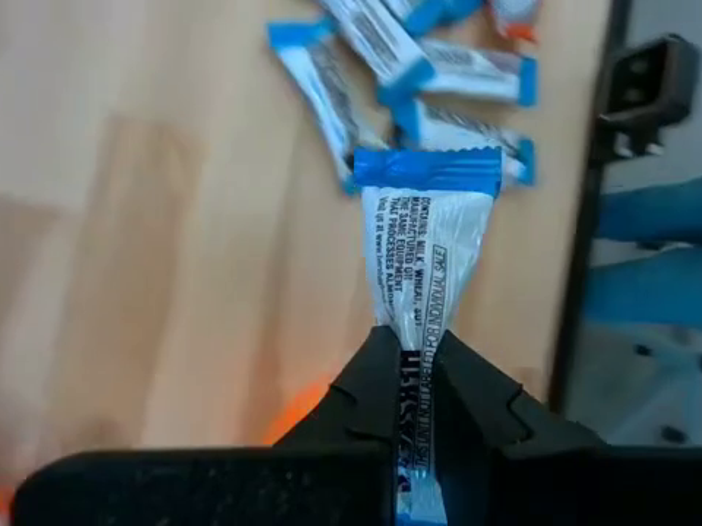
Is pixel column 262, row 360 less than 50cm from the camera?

Yes.

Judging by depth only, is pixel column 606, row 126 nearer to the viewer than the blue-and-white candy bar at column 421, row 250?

No.

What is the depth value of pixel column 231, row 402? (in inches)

9.5in.

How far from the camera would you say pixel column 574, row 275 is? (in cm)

30.9cm.

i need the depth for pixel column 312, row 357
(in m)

0.253m.

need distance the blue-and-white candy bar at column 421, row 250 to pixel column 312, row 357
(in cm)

16.7cm.

